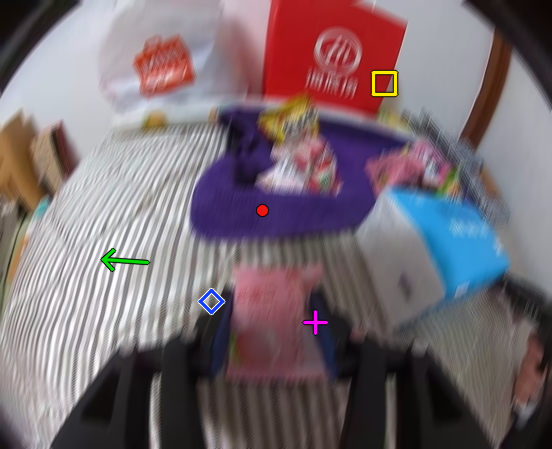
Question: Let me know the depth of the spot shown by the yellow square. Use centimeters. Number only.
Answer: 27.4

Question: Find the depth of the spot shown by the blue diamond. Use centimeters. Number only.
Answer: 12.2

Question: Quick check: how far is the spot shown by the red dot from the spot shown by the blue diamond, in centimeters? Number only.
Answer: 6.7

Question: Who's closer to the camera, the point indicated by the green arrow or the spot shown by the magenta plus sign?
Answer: spot shown by the magenta plus sign

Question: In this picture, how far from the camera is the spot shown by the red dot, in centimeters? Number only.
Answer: 13.9

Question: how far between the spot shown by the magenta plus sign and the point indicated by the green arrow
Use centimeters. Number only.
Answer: 15.8

